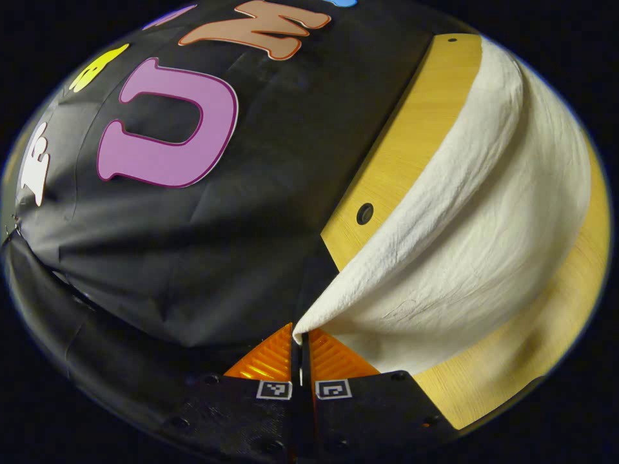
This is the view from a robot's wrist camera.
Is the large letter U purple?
Yes, it's purple.
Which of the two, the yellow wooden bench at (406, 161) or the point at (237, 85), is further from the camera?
The farther one is the yellow wooden bench at (406, 161).
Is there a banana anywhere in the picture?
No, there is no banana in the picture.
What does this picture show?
A wide-angle view past a gripper with orange fingers shows a white cloth on a light wooden surface, beside black material decorated with colourful letters.
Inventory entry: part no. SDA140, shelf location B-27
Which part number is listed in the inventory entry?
The part number listed is SDA140.
